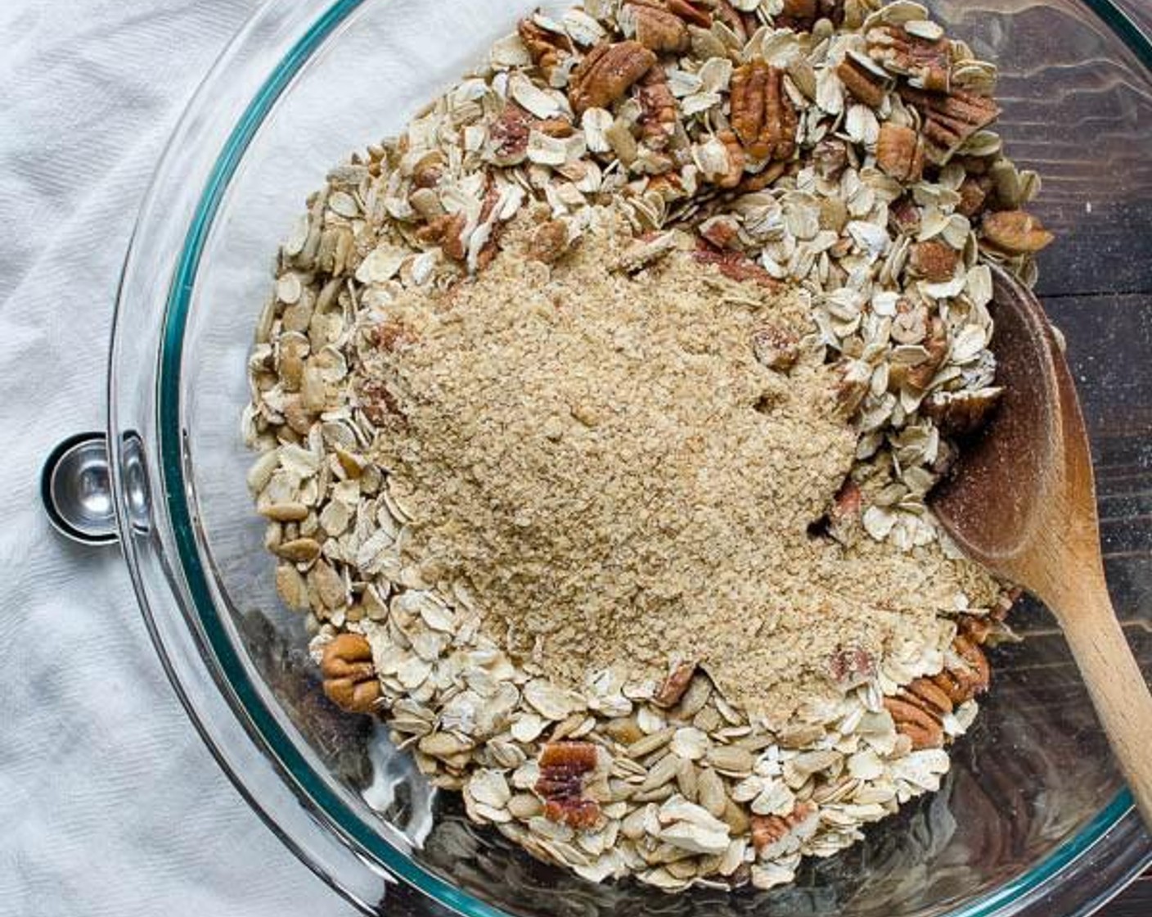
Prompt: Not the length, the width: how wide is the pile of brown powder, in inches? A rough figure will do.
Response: 4

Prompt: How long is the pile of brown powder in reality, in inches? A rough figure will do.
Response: 6

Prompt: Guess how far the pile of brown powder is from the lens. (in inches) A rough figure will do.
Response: 21

